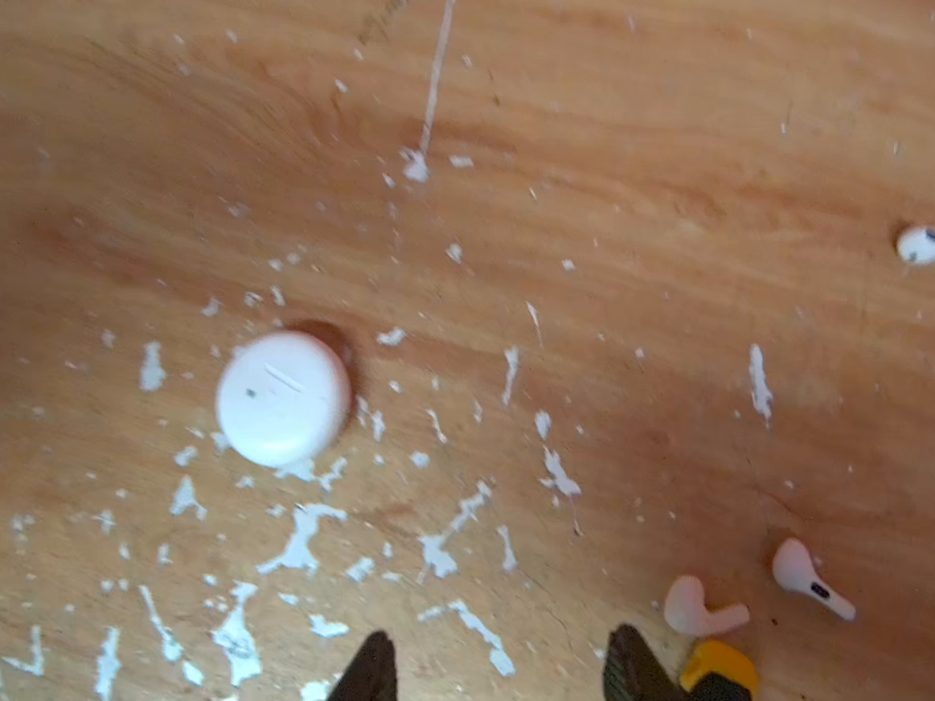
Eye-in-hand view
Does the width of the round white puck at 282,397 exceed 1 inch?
Yep.
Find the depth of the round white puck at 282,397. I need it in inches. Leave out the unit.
8.0
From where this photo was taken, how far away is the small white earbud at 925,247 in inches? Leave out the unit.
9.1
